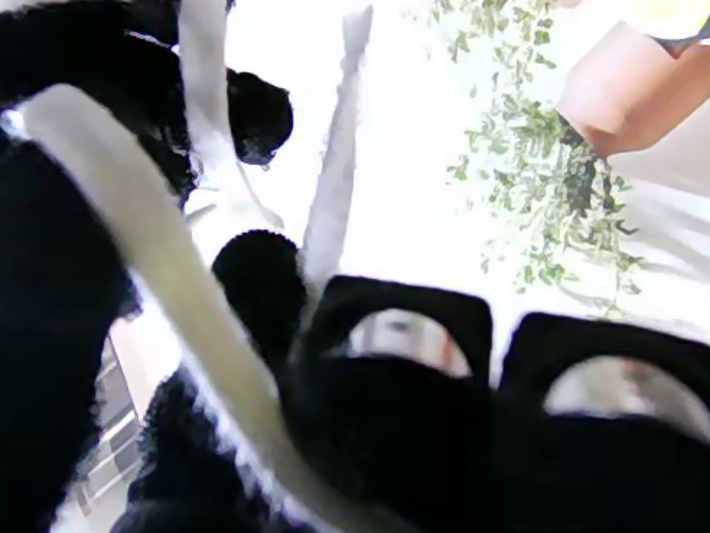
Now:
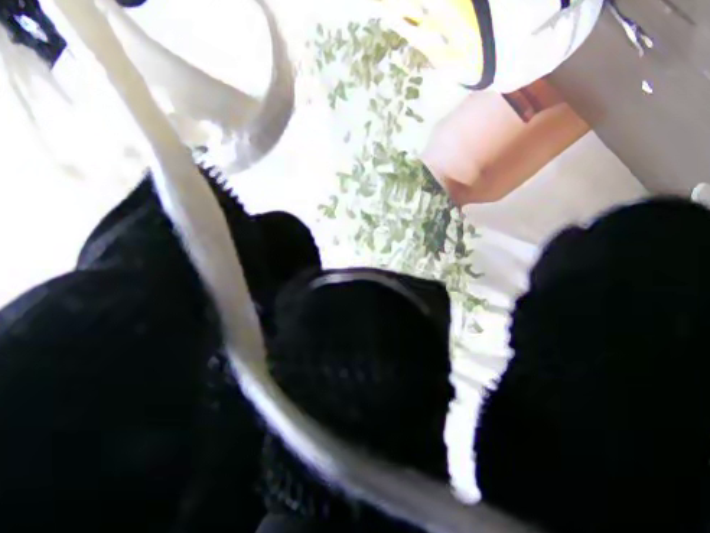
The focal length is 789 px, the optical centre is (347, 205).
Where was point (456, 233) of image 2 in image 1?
[603, 187]
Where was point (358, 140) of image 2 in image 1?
[485, 94]
